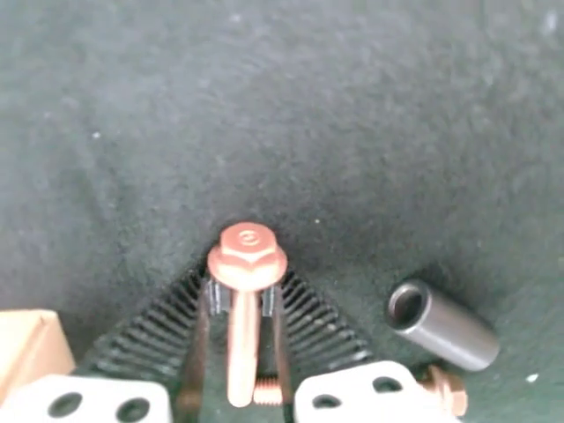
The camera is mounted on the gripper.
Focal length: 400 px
Question: What's the camera depth reading for the loose black sleeve at 440,325, in cm? Return JSON.
Answer: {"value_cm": 13.8}

Question: Find the distance between the copper bolt at 245,257 and the camera. Report lengths in cm. Return JSON.
Answer: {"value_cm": 11.4}

Question: From this vantage point, how far off is point 362,72, in cm? Return JSON.
Answer: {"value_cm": 11.6}

Question: For this image, determine the depth of point 127,124. Report lengths in cm. Return JSON.
Answer: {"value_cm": 12.2}

Question: distance camera point 42,149
Report lengths in cm. Return JSON.
Answer: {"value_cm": 12.6}

Question: Please report the distance between the lens and point 367,156. Report lengths in cm. Return JSON.
Answer: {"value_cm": 12.7}

Question: 6 cm — is point 78,206 closer than that to the camera? Return JSON.
Answer: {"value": false}

Question: Depth to point 190,274, please. Report lengths in cm. Return JSON.
Answer: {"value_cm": 11.6}

